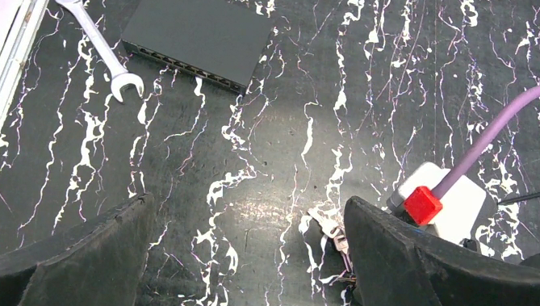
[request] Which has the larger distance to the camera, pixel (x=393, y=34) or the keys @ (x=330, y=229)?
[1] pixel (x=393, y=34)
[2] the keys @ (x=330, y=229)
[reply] 1
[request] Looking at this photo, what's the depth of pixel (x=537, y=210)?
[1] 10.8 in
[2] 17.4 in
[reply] 2
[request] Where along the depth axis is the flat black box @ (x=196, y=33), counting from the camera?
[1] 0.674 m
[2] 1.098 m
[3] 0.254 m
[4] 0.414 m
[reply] 4
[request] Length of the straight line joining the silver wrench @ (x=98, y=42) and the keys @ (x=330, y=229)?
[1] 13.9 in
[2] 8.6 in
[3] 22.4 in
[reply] 1
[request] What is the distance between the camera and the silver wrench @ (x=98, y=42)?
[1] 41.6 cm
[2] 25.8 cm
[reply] 1
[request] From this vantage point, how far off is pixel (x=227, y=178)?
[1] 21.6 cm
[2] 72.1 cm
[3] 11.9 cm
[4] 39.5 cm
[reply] 4
